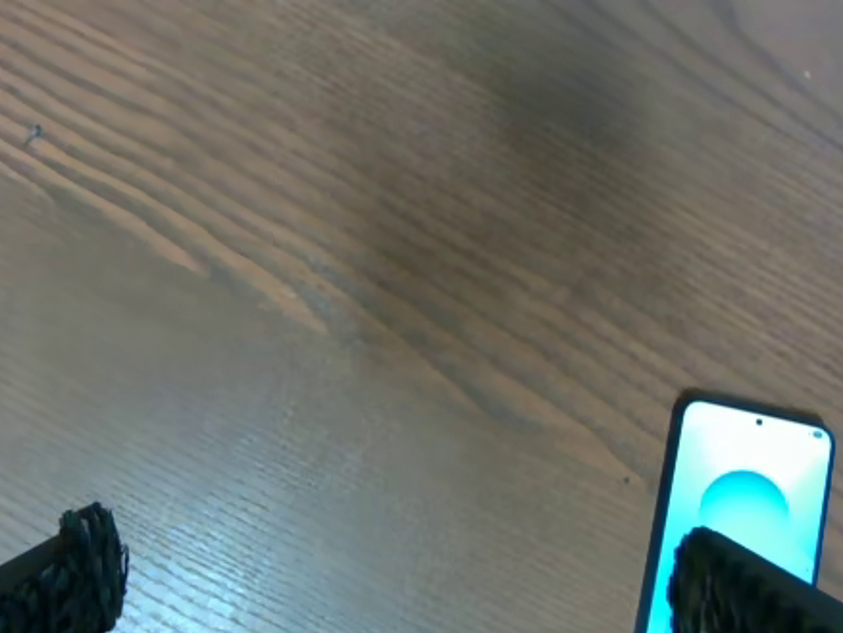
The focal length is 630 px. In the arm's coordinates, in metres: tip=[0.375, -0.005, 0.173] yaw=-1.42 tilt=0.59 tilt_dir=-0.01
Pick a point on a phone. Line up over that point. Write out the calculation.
Phone: pixel (749, 451)
Where the gripper would land: (349, 475)
Gap right in the picture ≈ 0.182 m
Gap up in the picture ≈ 0.012 m
Picture right, in the arm's axes = (cos(yaw), sin(yaw)) = (cos(-1.42), sin(-1.42)) = (0.150, -0.989)
Picture up, in the arm's axes = (-sin(yaw), cos(yaw)) = (0.989, 0.150)
Move = gap right * picture right + gap up * picture up = 0.182 * (0.150, -0.989) + 0.012 * (0.989, 0.150) = (0.039, -0.178) m
Goal = tip + move = (0.375, -0.005) + (0.039, -0.178) = (0.414, -0.183) m
Length of the move = sqrt(0.039^2 + (-0.178)^2) = 0.182 m
Lined up before the move (within 0.02 m)? 0.182 >= 0.02, so no
